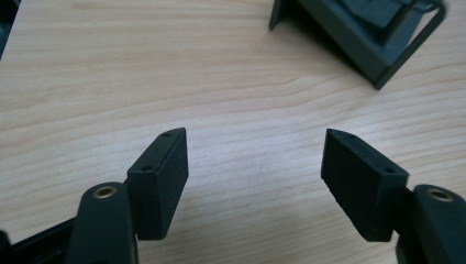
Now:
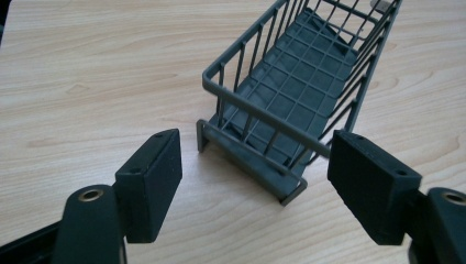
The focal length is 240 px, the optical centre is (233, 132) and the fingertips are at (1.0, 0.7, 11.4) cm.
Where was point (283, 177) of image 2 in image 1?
[381, 49]
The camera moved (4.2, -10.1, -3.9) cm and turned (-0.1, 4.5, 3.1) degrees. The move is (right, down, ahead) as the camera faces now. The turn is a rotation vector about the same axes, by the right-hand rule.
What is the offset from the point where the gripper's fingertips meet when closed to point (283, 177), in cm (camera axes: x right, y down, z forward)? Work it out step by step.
Match in image 1: (381, 49)
Lens distortion: small
With the camera's turn undone = (381, 49) rotated by (0.1, -4.5, -3.1) degrees = (352, 45)
Disparity in y = 45 − 177 = -132 px
Pixels from centre = 45 − 132 = -87 px
Depth = (focal length × move down − pixels from centre × move ahead) ÷ disparity = (240 × (-10.1) − (-87) × (-3.9)) ÷ (-132) = (-2424 − 339.3) ÷ (-132) = -2763.3 ÷ (-132) = 20.9 cm
Right of the camera = (x − centre x) × depth ÷ focal length = (283 − 233) × 20.9 ÷ 240 = 4.4 cm
Down from the camera = (y − centre y) × depth ÷ focal length = (177 − 132) × 20.9 ÷ 240 = 3.9 cm
From the fingertips = (right, down, depth) − fingertips = (4.4, 3.9, 20.9) − (1.0, 0.7, 11.4) = (3.4, 3.2, 9.5) cm
Would the fingertips close on that exact spot? no
